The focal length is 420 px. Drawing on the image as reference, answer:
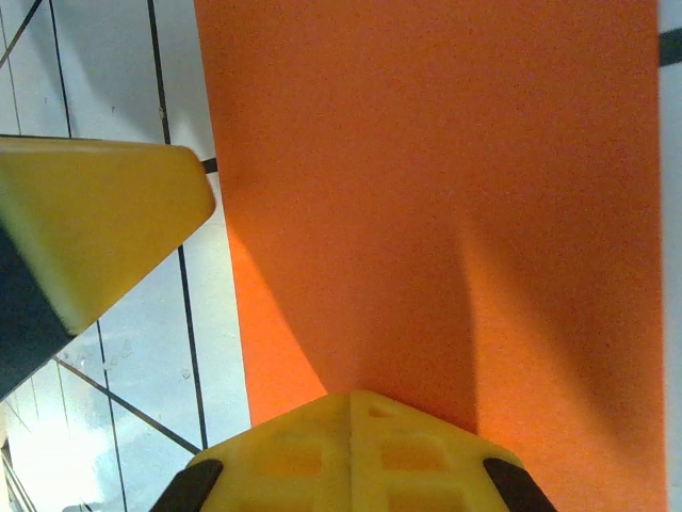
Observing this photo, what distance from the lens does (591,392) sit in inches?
2.42

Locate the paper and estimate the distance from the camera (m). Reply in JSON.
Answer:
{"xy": [448, 192], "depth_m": 0.073}

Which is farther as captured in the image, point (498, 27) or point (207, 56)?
point (207, 56)

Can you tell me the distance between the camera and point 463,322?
0.07m

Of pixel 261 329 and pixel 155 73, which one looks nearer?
pixel 261 329

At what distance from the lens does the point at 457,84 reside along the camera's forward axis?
6.9cm

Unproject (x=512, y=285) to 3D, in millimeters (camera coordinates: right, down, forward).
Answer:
(28, 4, 68)

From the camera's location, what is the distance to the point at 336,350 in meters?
0.10

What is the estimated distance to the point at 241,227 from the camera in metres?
0.12

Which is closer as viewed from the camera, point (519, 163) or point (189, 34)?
point (519, 163)

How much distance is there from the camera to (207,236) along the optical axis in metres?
0.13

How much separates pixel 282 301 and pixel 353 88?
0.177ft

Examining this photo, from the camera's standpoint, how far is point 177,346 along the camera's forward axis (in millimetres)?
155

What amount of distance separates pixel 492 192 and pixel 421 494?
0.152 feet

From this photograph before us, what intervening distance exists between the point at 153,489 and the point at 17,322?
15.5 cm

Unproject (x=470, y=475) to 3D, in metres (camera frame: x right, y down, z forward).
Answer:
(0.018, 0.030, 0.059)

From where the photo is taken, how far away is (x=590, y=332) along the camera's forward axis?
0.06 metres

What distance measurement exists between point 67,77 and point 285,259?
0.17 m
